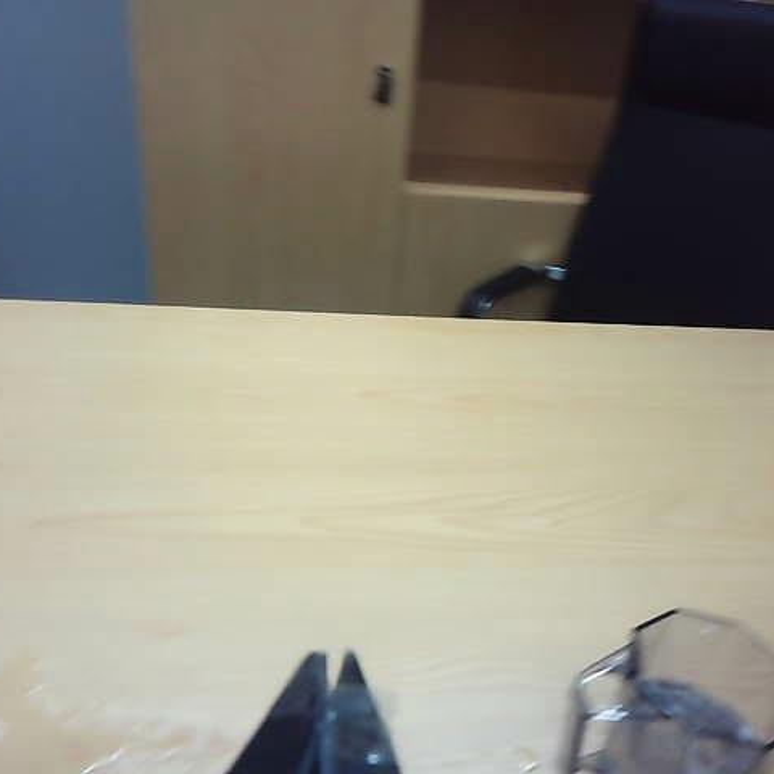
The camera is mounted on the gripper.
Relative to my fingers, the mug is on my right.
Projected onto the approach axis, the distance from the fingertips to the mug comes to 6.9 inches.
